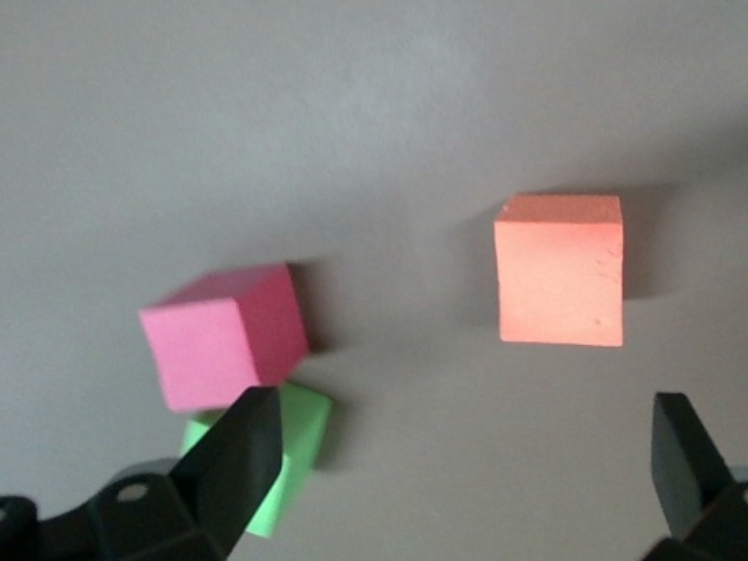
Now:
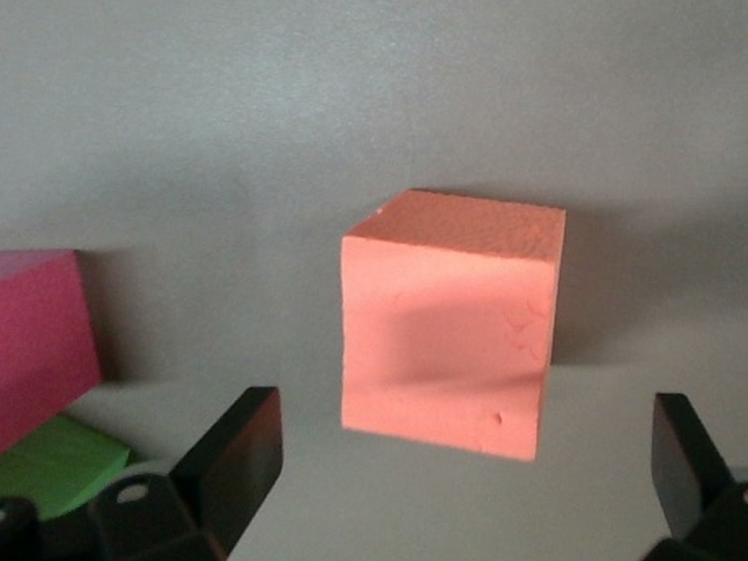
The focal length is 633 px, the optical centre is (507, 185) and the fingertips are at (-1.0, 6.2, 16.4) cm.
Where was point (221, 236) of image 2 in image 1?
[389, 241]
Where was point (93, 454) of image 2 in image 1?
[307, 404]
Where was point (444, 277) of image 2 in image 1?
[556, 239]
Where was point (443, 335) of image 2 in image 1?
[559, 275]
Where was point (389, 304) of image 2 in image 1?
[524, 261]
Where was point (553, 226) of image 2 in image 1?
[614, 205]
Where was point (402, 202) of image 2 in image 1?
[516, 202]
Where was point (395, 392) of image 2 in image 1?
[533, 315]
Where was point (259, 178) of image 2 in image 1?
[411, 199]
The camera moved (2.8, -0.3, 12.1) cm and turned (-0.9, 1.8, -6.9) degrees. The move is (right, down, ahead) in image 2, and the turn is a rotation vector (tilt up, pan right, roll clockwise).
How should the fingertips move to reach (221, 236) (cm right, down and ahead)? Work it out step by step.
Match in image 1: (389, 241)
Lens distortion: small
Without the rotation = (389, 241) rotated by (0.9, -1.8, 6.9) degrees = (363, 215)
Parallax in x = 363 - 221 = 142 px
Pixels from centre = 363 - 507 = -144 px
Depth = (focal length · move right - pixels from centre · move ahead) / parallax = (633 · 2.8 - (-144) · 12.1) / 142 = (1772.4 - (-1742.4)) / 142 = 3514.8 / 142 = 24.8 cm
Right of the camera = (x - centre x) · depth / focal length = (221 - 507) · 24.8 / 633 = -11.2 cm
Down from the camera = (y - centre y) · depth / focal length = (236 - 185) · 24.8 / 633 = 2.0 cm
Offset = (right, down, depth) - fingertips = (-11.2, 2.0, 24.8) - (-1.0, 6.2, 16.4) = (-10.2, -4.2, 8.4) cm
If I closed now, would that point be between the fingertips? no
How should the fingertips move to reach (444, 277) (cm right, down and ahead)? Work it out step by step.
Match in image 1: (556, 239)
Lens distortion: small
Without the rotation = (556, 239) rotated by (0.9, -1.8, 6.9) degrees = (530, 233)
Parallax in x = 530 - 444 = 86 px
Pixels from centre = 530 - 507 = 23 px
Depth = (focal length · move right - pixels from centre · move ahead) / parallax = (633 · 2.8 - 23 · 12.1) / 86 = (1772.4 - 278.3) / 86 = 1494.1 / 86 = 17.4 cm
Right of the camera = (x - centre x) · depth / focal length = (444 - 507) · 17.4 / 633 = -1.7 cm
Down from the camera = (y - centre y) · depth / focal length = (277 - 185) · 17.4 / 633 = 2.5 cm
Offset = (right, down, depth) - fingertips = (-1.7, 2.5, 17.4) - (-1.0, 6.2, 16.4) = (-0.7, -3.7, 1.0) cm
If I closed now, would that point be between the fingertips? no
